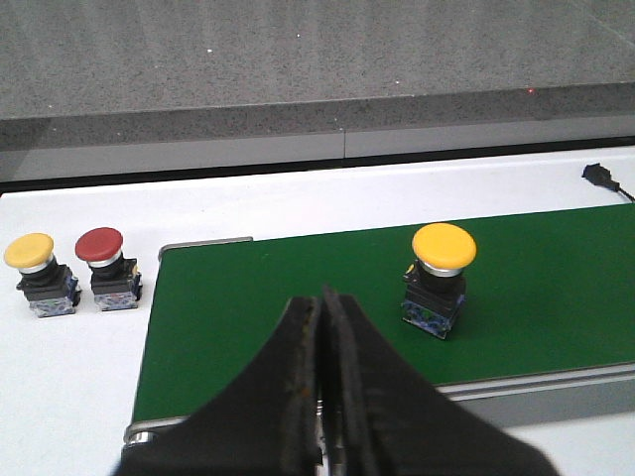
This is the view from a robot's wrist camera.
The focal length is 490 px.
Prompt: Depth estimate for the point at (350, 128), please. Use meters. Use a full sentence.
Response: In camera coordinates, the point at (350, 128) has a depth of 0.567 m.

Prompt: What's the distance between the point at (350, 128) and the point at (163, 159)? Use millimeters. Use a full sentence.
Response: A straight line from the point at (350, 128) to the point at (163, 159) would be 226 mm long.

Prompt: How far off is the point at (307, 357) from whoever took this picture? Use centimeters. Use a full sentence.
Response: The camera is separated from the point at (307, 357) by 8.7 cm.

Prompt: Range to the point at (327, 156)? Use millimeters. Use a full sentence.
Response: The camera sees the point at (327, 156) at a depth of 603 mm.

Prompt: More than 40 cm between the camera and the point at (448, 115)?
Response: Yes.

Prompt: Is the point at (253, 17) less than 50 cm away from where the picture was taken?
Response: No.

